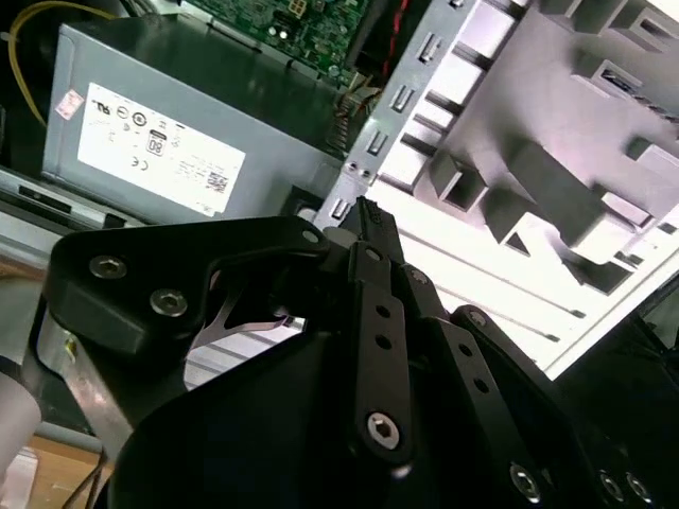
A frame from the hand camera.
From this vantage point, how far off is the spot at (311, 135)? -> 220 mm
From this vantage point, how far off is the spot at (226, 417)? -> 64 mm
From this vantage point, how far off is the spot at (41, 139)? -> 255 mm
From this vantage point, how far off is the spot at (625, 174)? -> 360 mm
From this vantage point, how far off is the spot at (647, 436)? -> 1753 mm
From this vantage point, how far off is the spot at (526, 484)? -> 66 mm
